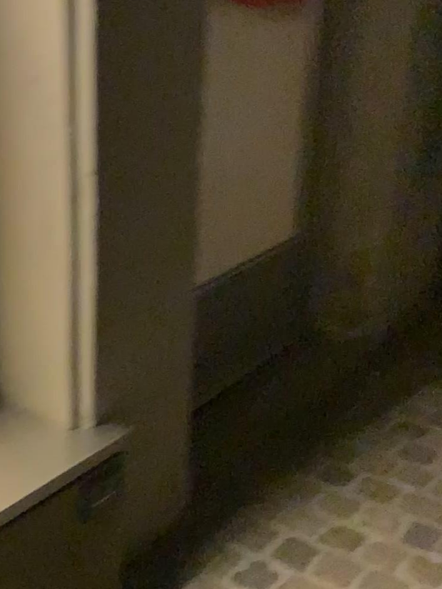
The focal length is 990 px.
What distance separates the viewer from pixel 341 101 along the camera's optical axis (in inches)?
114

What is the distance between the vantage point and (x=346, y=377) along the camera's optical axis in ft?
9.69

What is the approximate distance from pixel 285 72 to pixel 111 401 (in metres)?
1.30

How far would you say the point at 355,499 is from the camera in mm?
2354

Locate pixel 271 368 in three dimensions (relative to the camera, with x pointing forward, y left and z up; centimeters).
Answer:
(298, -15, -22)

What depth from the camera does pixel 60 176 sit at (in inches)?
65.9

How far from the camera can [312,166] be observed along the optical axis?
3072 millimetres

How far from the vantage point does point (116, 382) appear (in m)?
1.94

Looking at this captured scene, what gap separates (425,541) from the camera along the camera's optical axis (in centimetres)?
220

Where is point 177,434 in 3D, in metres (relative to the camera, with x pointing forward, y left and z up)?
(2.13, 0.09, -0.30)

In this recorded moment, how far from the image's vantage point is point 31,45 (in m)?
1.61

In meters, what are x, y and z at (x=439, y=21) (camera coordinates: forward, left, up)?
(2.87, -0.62, 0.77)

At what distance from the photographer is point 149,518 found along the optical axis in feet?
6.99
